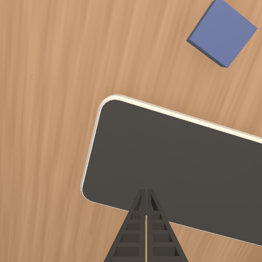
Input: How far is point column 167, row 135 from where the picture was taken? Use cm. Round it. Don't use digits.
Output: twelve centimetres
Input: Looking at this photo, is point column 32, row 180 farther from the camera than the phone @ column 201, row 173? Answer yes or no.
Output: yes
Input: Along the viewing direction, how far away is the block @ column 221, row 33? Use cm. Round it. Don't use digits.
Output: ten centimetres
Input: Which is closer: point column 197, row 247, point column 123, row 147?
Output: point column 123, row 147
